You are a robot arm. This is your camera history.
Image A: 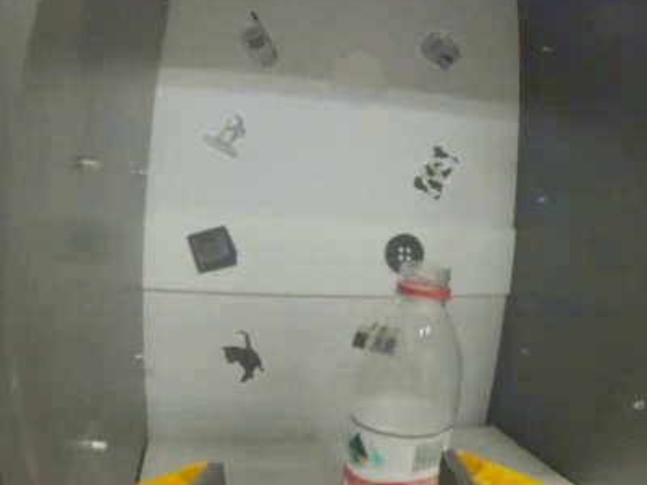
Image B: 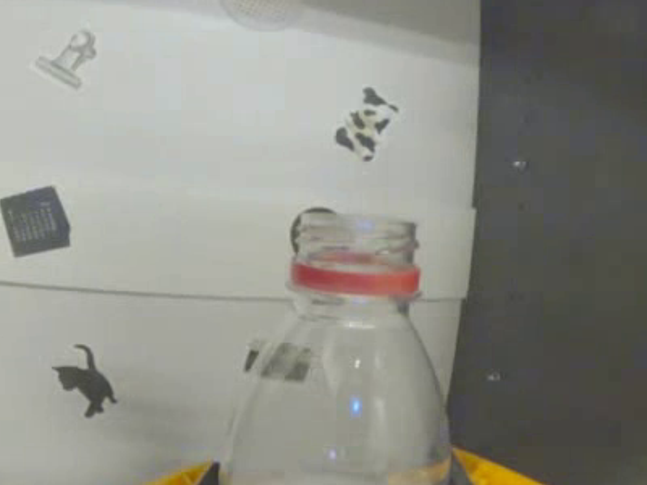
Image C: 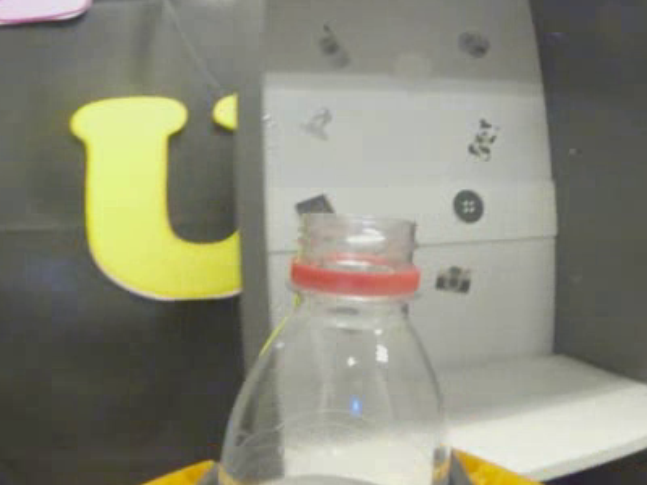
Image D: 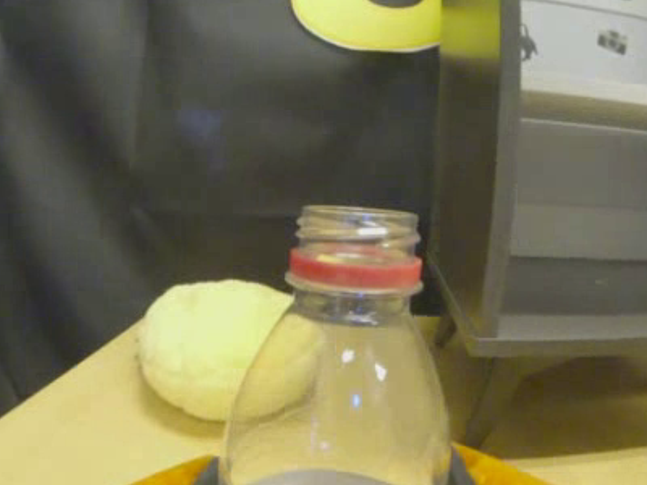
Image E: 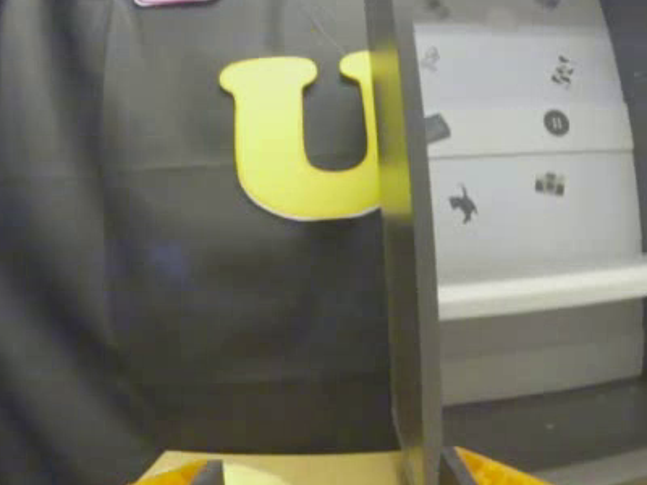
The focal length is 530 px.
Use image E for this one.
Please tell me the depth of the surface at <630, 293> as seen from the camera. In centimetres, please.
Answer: 39.3 cm
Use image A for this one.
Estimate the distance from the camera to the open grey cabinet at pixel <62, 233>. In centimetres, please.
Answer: 20.1 cm
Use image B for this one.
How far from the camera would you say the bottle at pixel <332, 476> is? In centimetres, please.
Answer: 10.9 cm
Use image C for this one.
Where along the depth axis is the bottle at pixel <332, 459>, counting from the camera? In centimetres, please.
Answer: 10.8 cm
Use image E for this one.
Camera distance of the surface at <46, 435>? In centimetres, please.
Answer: 79.7 cm
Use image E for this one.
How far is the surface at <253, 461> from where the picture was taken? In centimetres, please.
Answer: 79.3 cm
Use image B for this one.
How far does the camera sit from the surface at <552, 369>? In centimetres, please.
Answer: 29.1 cm
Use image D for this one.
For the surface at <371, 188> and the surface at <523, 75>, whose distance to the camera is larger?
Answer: the surface at <371, 188>
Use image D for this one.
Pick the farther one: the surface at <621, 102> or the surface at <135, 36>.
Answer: the surface at <135, 36>
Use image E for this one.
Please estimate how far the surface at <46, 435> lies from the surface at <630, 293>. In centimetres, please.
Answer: 94.8 cm
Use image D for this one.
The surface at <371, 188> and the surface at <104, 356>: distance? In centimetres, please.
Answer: 46.2 cm
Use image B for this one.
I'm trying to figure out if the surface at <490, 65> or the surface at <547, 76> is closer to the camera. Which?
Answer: the surface at <547, 76>
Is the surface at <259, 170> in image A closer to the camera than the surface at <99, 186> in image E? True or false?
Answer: true
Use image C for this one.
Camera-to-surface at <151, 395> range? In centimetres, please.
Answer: 66.8 cm
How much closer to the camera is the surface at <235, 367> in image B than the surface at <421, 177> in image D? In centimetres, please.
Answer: 42.4 cm
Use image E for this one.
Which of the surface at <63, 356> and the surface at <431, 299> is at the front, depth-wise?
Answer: the surface at <431, 299>
